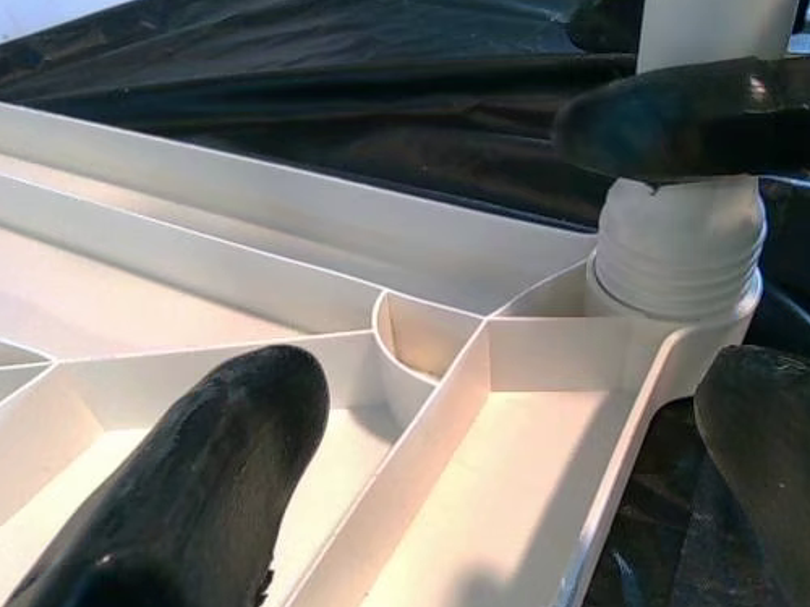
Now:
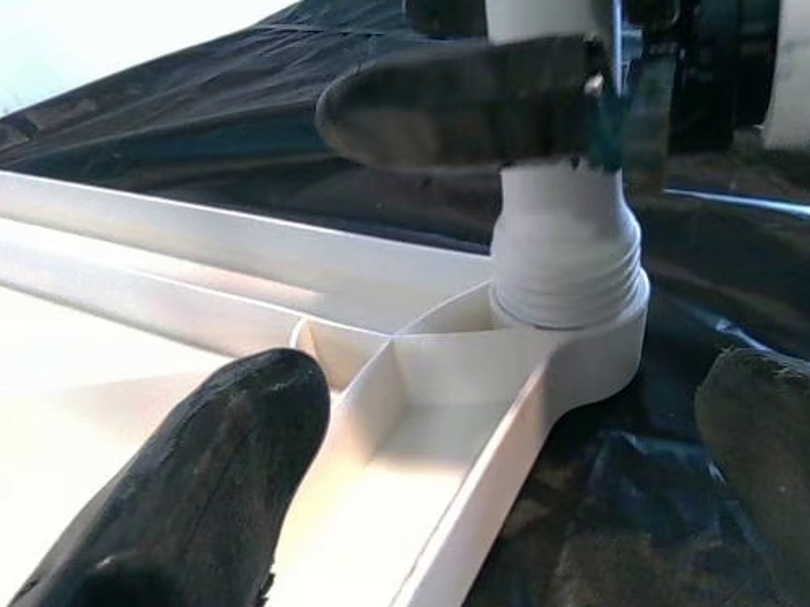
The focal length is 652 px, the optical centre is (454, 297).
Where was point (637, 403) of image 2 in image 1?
hidden
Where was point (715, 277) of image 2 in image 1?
[807, 268]
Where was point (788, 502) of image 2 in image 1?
on the gripper
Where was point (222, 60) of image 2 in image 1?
out of view
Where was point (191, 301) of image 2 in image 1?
[249, 264]
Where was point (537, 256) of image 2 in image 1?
[656, 240]
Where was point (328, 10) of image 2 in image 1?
out of view
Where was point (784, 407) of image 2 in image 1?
on the gripper
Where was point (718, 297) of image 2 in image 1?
out of view
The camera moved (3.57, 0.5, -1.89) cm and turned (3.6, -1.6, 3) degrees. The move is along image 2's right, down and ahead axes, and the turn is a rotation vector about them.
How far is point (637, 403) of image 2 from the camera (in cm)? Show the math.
In image 1: hidden, so can't triangulate
Depth by eye ≈ 21.5 cm
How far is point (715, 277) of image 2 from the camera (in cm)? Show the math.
In image 1: (807, 268)
Lens distortion: small
Without the rotation = (807, 268) rotated by (-3.6, 1.6, -3) degrees = (829, 290)
Parallax in x = 829 − 715 = 114 px
Pixels from centre = 829 − 454 = 375 px
Depth = (focal length × move right − pixels from centre × move ahead) / parallax = (652 × 3.57 − 375 × (-1.89)) / 114 = (2327.64 − (-708.75)) / 114 = 3036.39 / 114 = 26.6 cm
